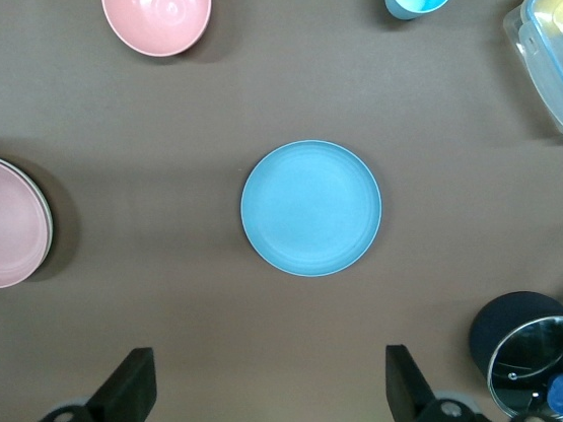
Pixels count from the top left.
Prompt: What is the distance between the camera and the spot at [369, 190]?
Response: 555 mm

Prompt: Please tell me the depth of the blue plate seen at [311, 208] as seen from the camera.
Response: 572 mm

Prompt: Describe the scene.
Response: A camera looks down on a plain grey-brown surface with colourful dishes spread around a round blue plate. Pink dishes are on the left, while a blue cup, a clear container and a dark round object are on the right. Two black gripper fingers reach in from the bottom edge.

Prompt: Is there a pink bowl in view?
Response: Yes, there is a pink bowl near the top left.

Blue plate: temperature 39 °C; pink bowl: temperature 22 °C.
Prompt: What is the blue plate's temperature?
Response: The blue plate's temperature is 39 °C.

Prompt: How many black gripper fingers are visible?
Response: Two gripper fingers.

